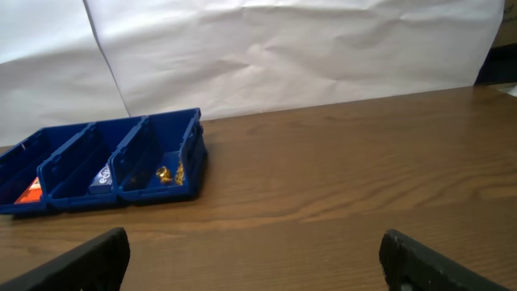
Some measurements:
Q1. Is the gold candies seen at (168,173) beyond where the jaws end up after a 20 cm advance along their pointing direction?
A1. Yes

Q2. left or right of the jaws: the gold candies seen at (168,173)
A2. Left

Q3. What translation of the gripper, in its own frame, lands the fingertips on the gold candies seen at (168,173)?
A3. Left 14.9 cm, down 16.6 cm, forward 28.3 cm

